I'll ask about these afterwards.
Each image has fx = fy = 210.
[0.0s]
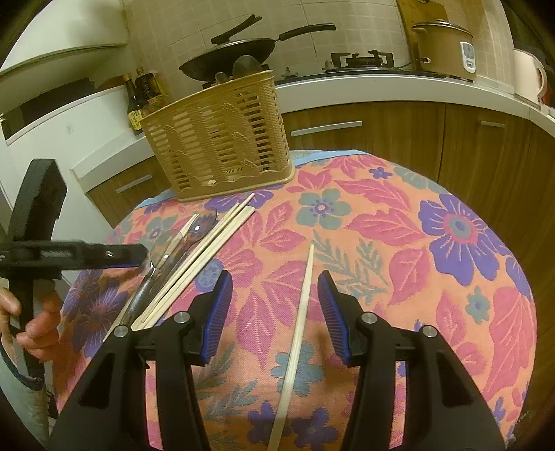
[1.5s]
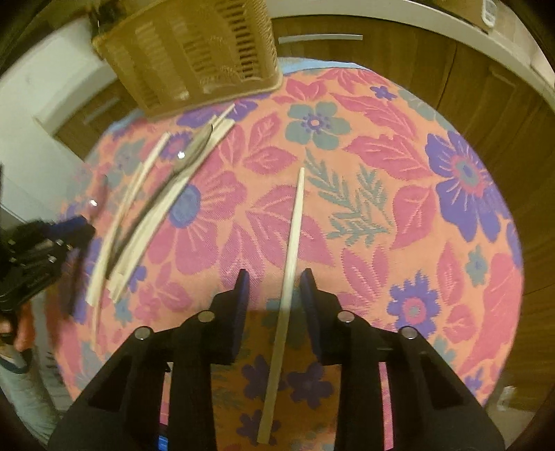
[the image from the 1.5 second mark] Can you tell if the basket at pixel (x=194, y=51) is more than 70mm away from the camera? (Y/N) Y
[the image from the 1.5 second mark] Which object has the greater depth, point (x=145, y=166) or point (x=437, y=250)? Given point (x=145, y=166) and point (x=437, y=250), the farther one from the lens is point (x=145, y=166).
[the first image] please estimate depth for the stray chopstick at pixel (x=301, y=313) In camera coordinates, the stray chopstick at pixel (x=301, y=313) has a depth of 145mm.
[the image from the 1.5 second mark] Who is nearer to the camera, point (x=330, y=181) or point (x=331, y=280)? In the depth comparison of point (x=330, y=181) and point (x=331, y=280), the closer one is point (x=331, y=280).
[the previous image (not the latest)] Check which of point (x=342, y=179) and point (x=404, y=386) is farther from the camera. Out of point (x=342, y=179) and point (x=404, y=386), the one further from the camera is point (x=342, y=179).
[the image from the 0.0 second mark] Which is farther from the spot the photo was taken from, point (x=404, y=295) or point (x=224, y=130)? Checking point (x=404, y=295) against point (x=224, y=130), the farther from the camera turns out to be point (x=224, y=130).
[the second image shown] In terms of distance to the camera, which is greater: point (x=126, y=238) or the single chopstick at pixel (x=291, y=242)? Of point (x=126, y=238) and the single chopstick at pixel (x=291, y=242), the one sitting further away is point (x=126, y=238).
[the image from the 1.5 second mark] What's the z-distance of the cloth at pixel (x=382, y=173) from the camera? The camera is separated from the cloth at pixel (x=382, y=173) by 146mm.
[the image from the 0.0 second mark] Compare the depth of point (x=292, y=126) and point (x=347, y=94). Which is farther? Of the pair point (x=292, y=126) and point (x=347, y=94), the one farther out is point (x=292, y=126).
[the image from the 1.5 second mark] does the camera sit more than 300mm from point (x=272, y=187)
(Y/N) N
